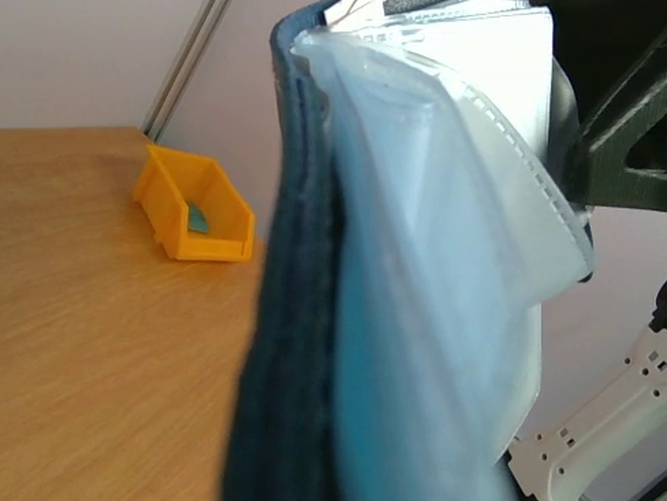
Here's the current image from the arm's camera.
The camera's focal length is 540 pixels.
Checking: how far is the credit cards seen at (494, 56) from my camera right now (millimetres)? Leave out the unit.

110

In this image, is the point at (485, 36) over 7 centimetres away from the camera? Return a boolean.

true

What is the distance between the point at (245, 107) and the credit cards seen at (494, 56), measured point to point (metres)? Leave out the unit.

0.84

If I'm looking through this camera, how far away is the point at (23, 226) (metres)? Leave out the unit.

0.61

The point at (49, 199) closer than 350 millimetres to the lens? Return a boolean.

false

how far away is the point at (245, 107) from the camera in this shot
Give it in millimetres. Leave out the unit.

906

